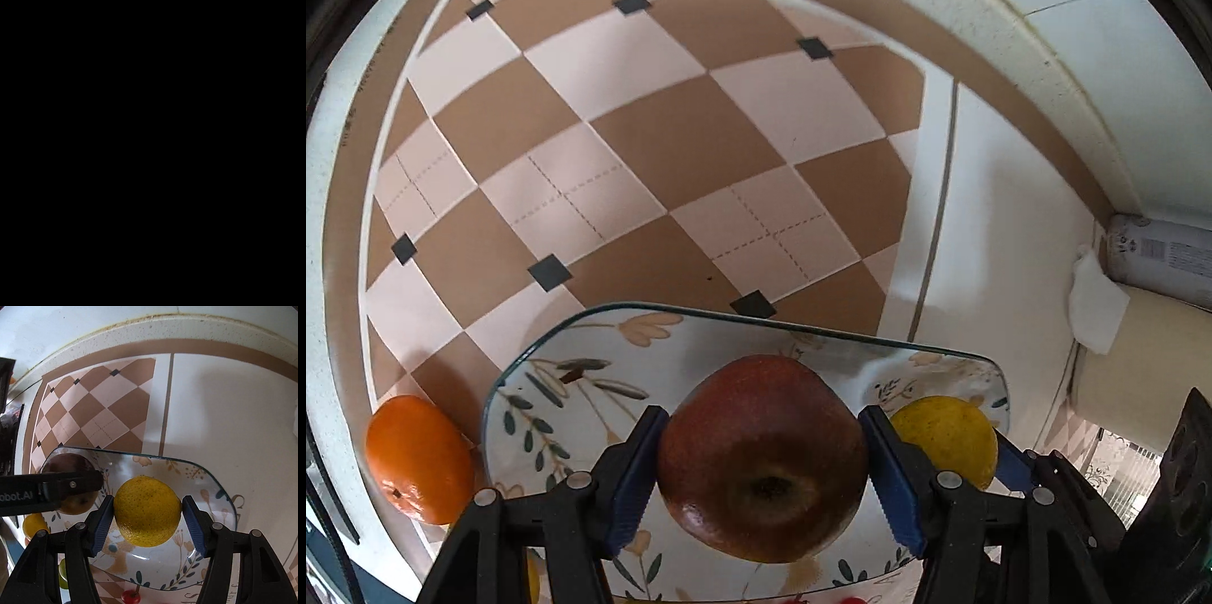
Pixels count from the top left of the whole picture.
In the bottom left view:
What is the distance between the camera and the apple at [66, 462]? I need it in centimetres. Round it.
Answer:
12 centimetres
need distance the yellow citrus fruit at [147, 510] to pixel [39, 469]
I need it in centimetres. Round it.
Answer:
25 centimetres
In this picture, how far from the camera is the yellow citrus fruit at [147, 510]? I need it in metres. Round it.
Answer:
0.09 metres
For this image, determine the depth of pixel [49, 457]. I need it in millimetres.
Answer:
170 millimetres
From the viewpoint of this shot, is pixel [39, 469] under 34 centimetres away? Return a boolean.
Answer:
true
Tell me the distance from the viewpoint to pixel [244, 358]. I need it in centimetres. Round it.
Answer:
13 centimetres
